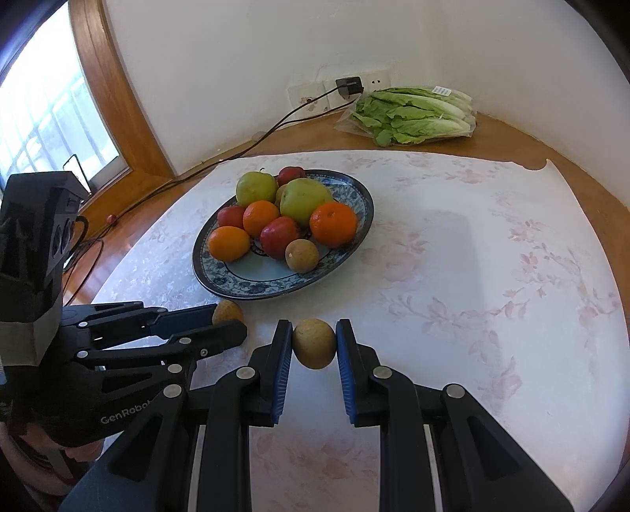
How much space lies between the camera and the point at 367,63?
1.451ft

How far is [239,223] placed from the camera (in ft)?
0.730

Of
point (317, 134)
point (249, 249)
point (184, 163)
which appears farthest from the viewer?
point (184, 163)

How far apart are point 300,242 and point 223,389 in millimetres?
121

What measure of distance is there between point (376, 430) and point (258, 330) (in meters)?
0.104

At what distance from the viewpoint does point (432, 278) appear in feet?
0.523

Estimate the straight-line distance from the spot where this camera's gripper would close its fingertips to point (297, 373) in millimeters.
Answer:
34

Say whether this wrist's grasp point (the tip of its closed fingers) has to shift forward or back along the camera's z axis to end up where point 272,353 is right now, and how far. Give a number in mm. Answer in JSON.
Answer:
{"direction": "back", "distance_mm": 38}

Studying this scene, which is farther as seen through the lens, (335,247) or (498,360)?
(335,247)

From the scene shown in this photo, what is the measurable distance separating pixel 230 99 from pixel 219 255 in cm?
45.7

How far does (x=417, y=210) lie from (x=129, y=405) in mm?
246

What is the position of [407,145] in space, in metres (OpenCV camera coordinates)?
(0.136, -0.180, 0.309)

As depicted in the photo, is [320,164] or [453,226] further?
[320,164]

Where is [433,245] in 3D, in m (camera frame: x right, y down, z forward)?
(0.094, -0.017, 0.178)

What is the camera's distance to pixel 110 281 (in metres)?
0.266

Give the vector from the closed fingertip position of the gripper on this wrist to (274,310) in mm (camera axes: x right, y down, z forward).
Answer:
(-31, -4, 45)

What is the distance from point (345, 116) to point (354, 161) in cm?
11.1

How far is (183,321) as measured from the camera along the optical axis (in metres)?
0.147

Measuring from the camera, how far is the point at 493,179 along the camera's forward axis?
0.215m

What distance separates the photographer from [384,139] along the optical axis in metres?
0.316

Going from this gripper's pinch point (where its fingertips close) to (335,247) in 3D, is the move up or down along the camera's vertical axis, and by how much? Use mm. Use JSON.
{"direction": "up", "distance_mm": 51}

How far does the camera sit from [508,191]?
195mm

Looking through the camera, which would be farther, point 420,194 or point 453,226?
point 420,194

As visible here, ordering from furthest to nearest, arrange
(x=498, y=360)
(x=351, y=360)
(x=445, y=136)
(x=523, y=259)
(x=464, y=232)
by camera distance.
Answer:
(x=445, y=136), (x=464, y=232), (x=523, y=259), (x=498, y=360), (x=351, y=360)

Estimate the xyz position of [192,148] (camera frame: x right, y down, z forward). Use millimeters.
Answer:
(-299, -286, 484)

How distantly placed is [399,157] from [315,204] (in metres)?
0.178

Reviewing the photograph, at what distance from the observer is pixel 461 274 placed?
15.4cm
